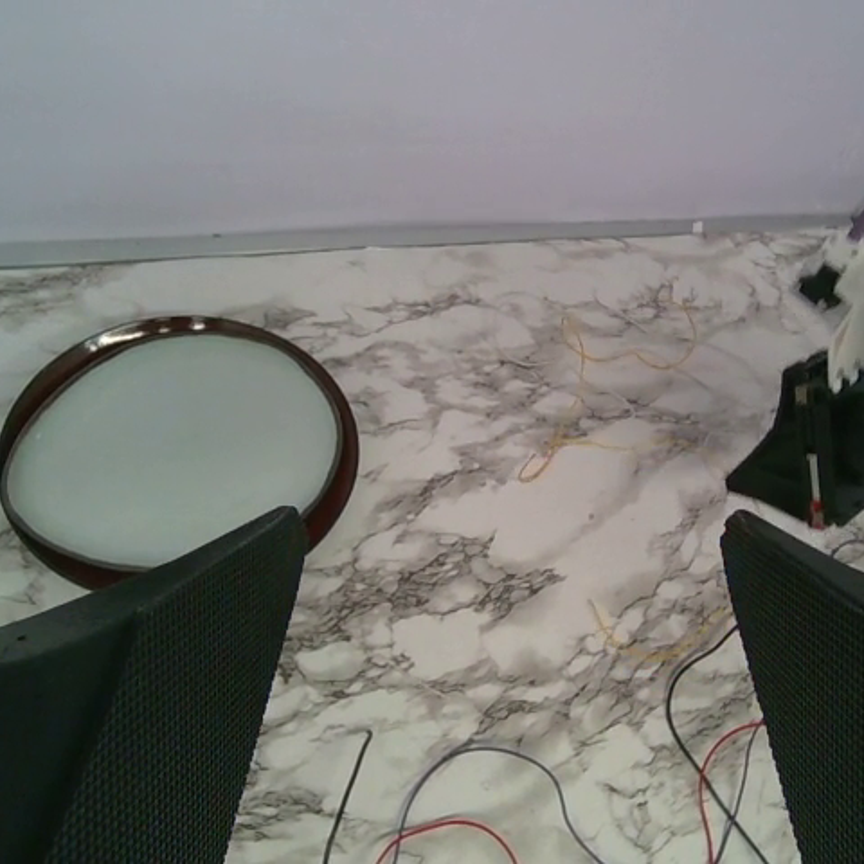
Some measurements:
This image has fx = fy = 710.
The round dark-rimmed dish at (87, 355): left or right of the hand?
left
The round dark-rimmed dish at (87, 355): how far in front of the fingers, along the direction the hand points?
23.9 cm
